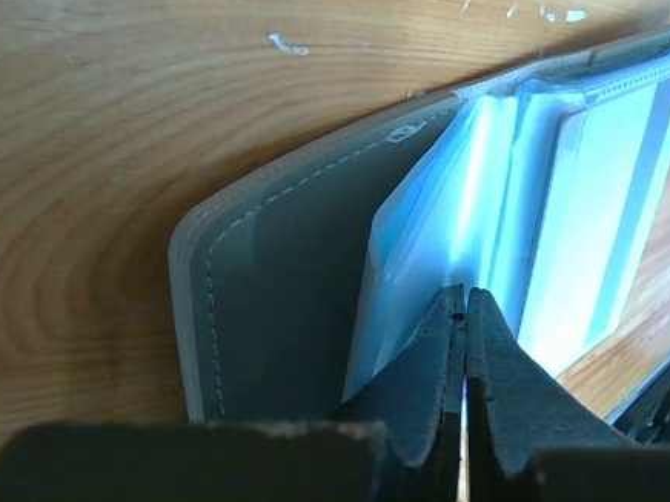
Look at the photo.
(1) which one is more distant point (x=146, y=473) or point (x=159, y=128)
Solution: Point (x=159, y=128).
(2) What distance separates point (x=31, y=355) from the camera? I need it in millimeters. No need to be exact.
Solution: 85mm.
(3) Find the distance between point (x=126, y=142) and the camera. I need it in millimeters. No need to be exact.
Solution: 80mm.
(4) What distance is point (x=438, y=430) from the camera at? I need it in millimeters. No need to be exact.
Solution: 74mm.
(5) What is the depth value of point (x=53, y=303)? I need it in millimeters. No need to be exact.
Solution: 84mm.
